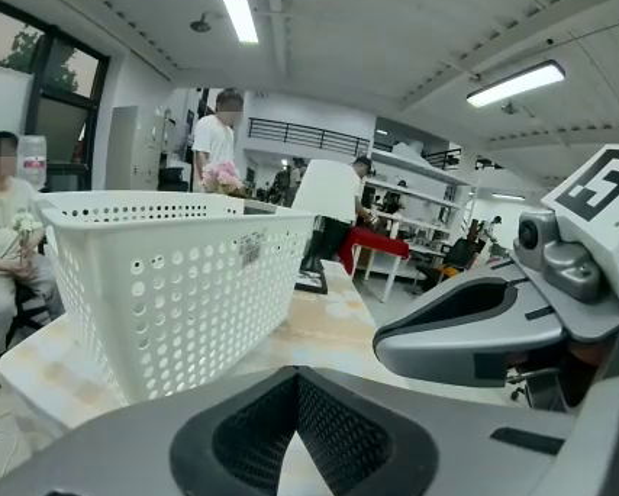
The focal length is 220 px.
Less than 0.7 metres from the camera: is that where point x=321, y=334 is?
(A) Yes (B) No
(A)
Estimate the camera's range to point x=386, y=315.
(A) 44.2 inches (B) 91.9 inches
(B)
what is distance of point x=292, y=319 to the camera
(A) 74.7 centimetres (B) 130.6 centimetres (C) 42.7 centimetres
(C)
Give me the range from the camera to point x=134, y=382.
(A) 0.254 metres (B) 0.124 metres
(B)
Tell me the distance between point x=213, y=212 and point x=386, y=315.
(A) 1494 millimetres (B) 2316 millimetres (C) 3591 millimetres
(B)
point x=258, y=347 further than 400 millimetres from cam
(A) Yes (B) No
(B)
